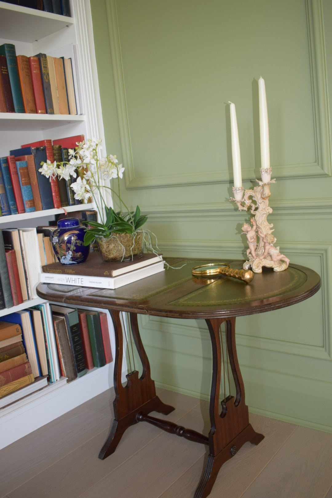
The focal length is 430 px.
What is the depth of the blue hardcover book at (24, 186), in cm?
184.4
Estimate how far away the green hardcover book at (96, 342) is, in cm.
215.4
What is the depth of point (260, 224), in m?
1.455
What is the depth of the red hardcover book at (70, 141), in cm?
212.7
